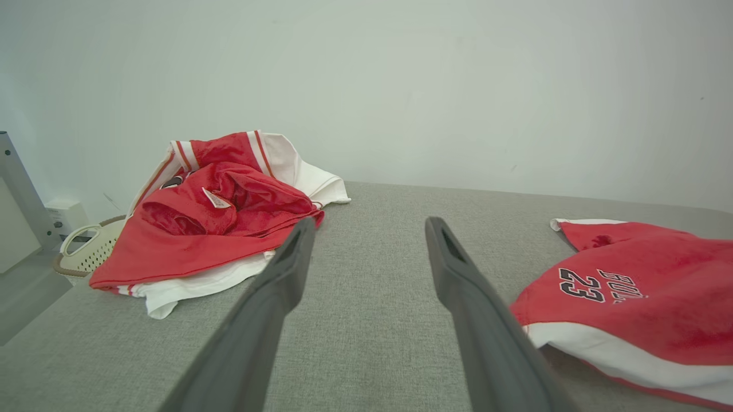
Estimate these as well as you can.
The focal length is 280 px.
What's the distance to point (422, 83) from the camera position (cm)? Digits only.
56.0
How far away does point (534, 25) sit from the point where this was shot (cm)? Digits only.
51.2
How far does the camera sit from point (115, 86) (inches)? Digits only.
23.1
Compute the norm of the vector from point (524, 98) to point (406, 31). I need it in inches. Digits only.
10.7
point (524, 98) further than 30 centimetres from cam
yes
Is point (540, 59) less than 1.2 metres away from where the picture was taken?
yes
